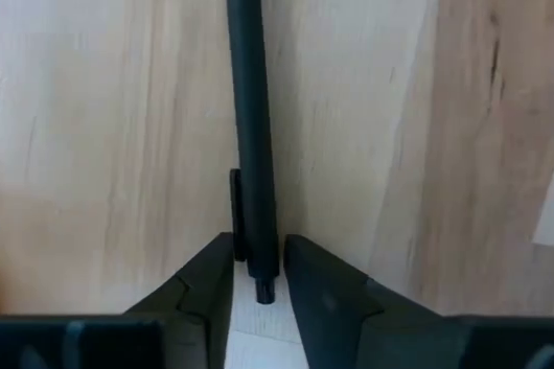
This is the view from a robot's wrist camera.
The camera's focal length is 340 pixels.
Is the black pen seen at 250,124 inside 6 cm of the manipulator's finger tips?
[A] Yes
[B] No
A
